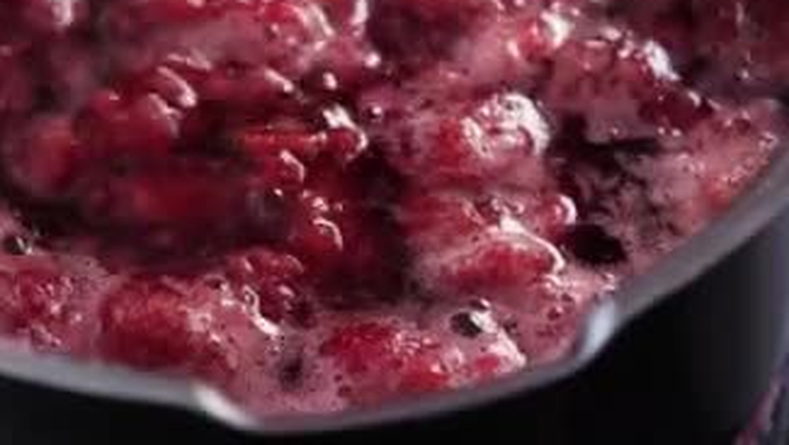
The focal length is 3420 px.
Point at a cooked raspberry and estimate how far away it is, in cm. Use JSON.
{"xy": [411, 361], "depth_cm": 38.1}
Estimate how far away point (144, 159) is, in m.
0.41
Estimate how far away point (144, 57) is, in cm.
42.6
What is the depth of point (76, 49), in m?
0.43
